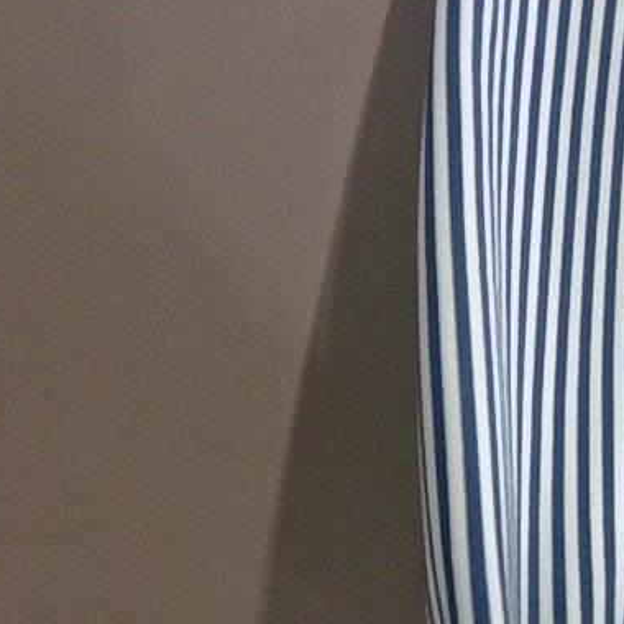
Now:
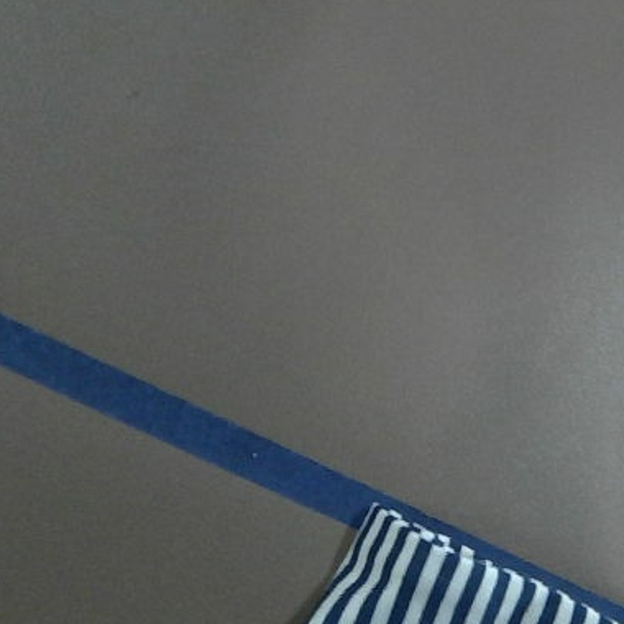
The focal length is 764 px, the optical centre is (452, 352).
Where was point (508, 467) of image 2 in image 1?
out of view
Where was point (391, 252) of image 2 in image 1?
out of view
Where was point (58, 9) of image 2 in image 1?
out of view
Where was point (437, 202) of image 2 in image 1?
out of view
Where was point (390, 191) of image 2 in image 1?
out of view
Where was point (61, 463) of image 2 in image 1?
out of view
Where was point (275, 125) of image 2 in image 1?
out of view
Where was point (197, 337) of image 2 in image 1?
out of view
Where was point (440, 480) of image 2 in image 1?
out of view
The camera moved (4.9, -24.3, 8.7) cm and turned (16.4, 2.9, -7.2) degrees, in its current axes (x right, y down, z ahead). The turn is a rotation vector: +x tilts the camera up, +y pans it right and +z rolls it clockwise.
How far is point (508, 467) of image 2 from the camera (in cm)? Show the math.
Match in image 1: out of view, so can't triangulate
Depth ~ 18.6 cm
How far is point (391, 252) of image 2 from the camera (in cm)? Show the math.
Match in image 1: out of view, so can't triangulate
Depth ~ 19.2 cm
